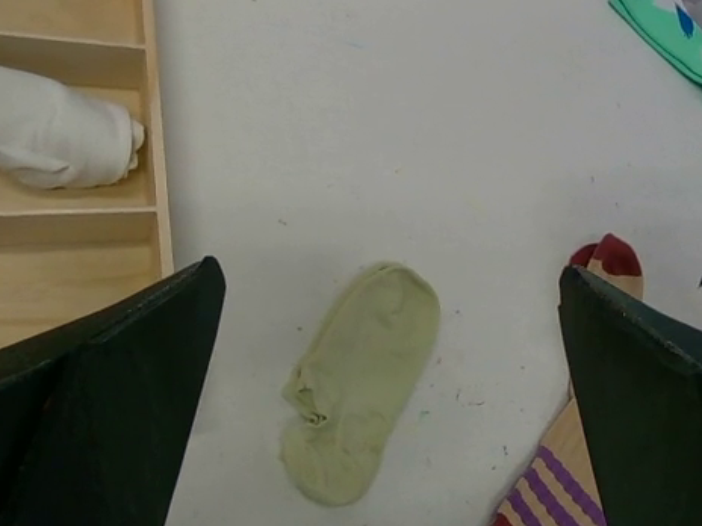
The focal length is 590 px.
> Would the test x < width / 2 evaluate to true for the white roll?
Yes
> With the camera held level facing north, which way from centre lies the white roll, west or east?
West
